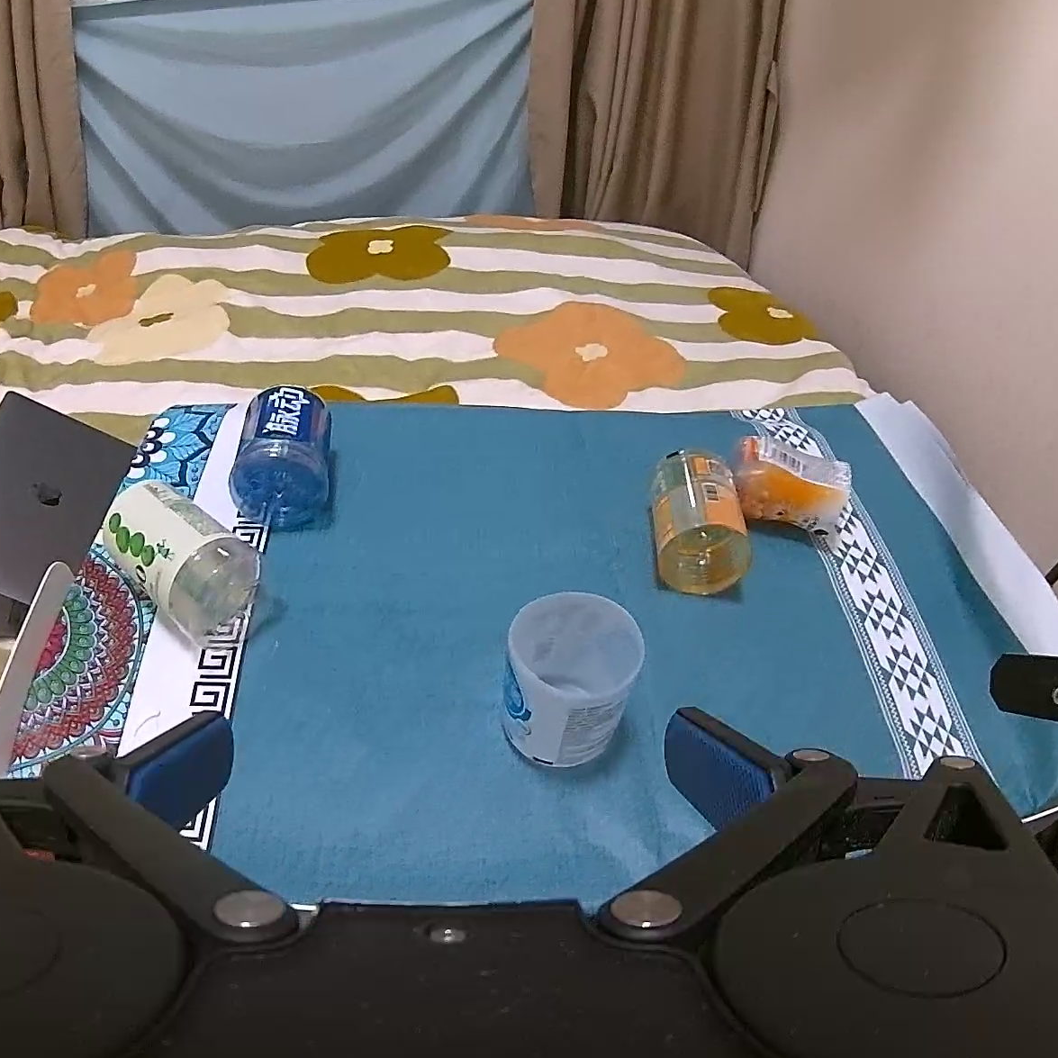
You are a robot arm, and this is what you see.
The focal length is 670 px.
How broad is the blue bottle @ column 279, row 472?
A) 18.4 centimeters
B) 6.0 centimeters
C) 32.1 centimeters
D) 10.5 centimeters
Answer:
B
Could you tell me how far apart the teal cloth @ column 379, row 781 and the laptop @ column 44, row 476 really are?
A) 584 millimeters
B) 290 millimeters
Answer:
A
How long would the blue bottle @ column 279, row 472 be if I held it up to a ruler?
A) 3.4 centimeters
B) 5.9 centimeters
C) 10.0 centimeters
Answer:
C
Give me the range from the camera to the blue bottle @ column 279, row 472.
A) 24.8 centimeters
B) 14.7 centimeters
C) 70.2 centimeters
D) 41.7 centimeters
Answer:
D
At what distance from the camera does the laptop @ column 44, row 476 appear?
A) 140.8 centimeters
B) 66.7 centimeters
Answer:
B
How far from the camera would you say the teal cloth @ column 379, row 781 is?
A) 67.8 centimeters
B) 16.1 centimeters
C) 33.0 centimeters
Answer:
C
